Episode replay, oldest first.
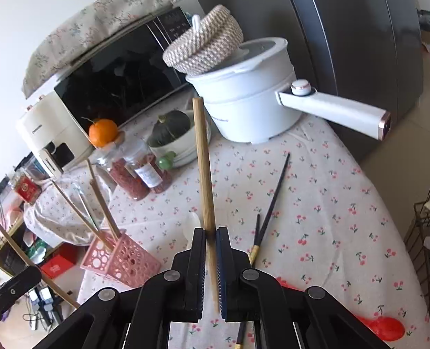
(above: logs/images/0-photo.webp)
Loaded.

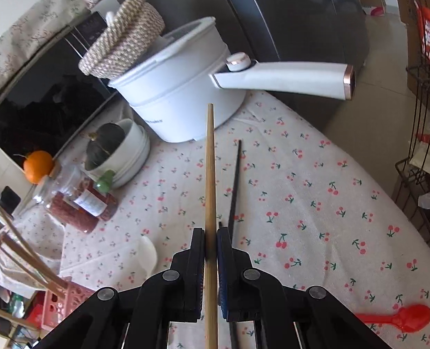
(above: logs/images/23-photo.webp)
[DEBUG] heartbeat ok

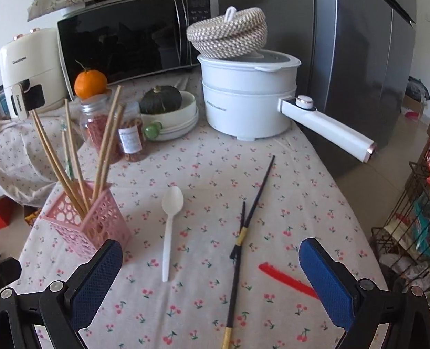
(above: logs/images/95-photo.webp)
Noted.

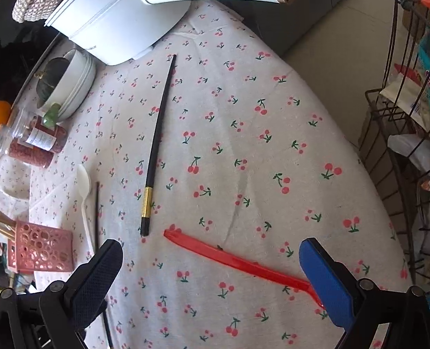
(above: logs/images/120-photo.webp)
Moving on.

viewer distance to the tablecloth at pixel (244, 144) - 19.0 centimeters
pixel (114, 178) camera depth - 25.4 centimeters
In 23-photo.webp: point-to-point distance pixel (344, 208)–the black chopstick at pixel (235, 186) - 14.6 centimeters
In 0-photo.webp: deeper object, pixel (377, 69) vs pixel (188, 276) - pixel (377, 69)
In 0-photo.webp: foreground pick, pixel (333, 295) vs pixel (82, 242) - pixel (333, 295)
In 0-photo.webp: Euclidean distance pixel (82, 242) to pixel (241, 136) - 73.0 centimeters
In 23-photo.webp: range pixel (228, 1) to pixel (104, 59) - 29.4 centimeters
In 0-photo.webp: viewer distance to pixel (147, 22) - 46.7 centimeters
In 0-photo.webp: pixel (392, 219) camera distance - 21.4 centimeters
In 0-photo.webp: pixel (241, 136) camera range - 44.7 centimeters
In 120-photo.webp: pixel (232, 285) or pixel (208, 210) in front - pixel (232, 285)
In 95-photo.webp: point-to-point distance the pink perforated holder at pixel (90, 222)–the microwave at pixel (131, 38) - 51.7 centimeters
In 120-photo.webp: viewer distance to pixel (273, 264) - 14.9 centimeters
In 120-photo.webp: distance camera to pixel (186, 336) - 15.6 centimeters
